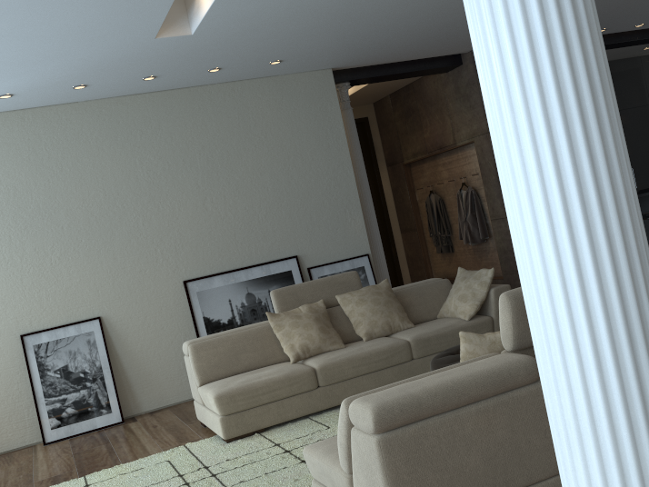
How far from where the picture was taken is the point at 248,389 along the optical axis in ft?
19.0

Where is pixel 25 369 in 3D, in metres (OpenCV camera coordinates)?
(-2.67, 1.13, 7.37)

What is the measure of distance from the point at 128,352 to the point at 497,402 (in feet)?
17.2

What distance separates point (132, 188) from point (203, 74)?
1287 mm

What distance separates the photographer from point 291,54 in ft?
24.6

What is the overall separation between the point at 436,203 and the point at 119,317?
15.7 feet

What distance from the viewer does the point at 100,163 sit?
7677mm

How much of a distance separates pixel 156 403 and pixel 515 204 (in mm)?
7124

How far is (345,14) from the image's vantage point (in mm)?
6404

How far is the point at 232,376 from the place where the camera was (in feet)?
20.5

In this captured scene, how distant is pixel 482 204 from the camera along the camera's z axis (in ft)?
32.4

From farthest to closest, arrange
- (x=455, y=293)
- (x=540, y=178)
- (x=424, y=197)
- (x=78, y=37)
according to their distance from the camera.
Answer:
(x=424, y=197) → (x=455, y=293) → (x=78, y=37) → (x=540, y=178)

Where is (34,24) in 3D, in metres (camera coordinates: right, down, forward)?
(-1.82, -1.38, 5.11)

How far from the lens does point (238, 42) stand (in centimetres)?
662

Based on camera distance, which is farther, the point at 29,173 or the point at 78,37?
the point at 29,173

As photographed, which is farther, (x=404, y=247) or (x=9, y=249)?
(x=404, y=247)

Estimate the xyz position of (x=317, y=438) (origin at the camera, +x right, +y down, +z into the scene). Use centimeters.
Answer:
(-4, 128, 533)

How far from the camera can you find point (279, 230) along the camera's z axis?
8236 millimetres

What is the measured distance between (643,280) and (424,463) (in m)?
2.13

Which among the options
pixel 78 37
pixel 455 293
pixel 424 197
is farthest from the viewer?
pixel 424 197

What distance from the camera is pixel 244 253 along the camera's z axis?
8.10 metres

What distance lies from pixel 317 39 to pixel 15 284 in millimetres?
3484

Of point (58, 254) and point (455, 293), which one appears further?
point (58, 254)
